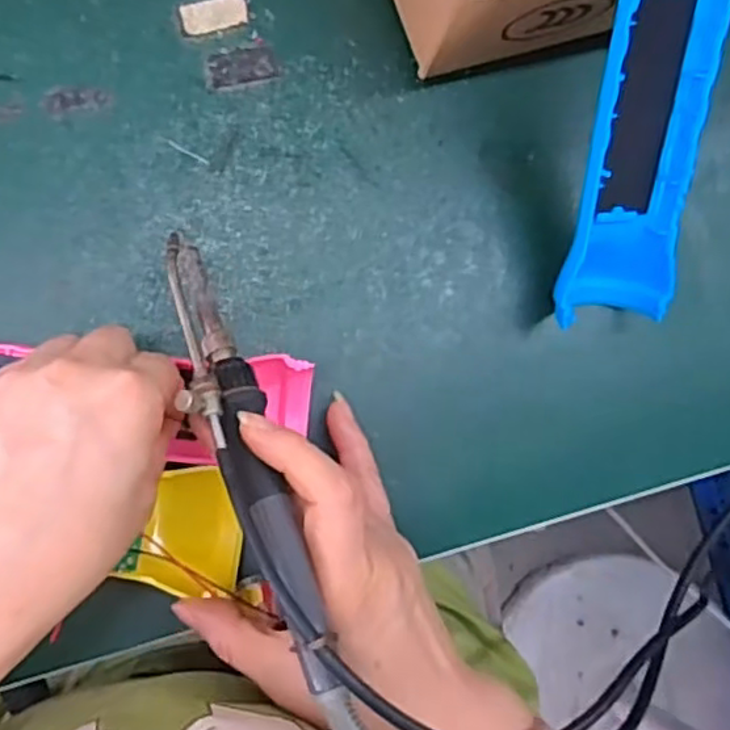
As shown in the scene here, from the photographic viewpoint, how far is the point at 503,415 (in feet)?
1.20

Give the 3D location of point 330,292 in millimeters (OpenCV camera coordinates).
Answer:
(-17, -34, 354)

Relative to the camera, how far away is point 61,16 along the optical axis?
0.34 metres

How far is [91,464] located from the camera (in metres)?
0.24

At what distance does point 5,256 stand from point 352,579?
20.4 centimetres

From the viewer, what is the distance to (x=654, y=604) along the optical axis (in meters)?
1.07

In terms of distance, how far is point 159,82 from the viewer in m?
0.35

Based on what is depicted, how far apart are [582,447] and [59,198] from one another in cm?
26.1

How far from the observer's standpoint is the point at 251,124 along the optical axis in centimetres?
35.3

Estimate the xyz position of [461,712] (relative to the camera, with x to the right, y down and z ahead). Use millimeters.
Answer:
(33, 124, 292)

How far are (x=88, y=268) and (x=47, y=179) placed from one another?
4.4cm

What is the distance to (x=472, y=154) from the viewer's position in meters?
0.37

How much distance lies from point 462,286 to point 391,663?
0.17 metres

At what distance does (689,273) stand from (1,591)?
0.33 meters

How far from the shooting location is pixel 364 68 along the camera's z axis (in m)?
0.36

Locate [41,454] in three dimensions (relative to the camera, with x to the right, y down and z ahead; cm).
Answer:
(-10.0, 2.7, 23.7)

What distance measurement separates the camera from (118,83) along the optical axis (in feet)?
1.13

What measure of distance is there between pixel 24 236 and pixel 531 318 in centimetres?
23.1
